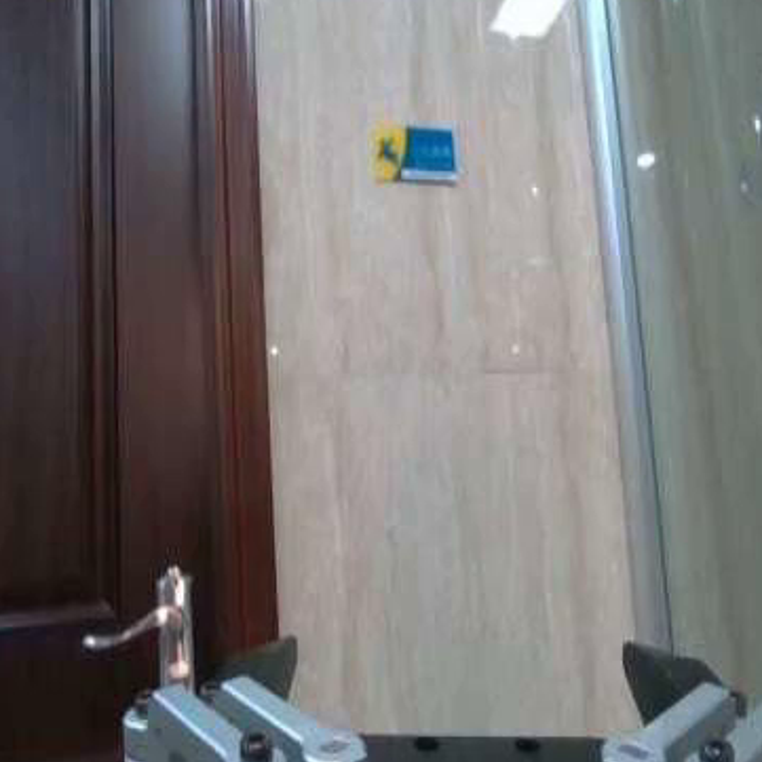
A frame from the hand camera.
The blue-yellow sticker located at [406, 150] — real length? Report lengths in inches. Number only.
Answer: 4.5
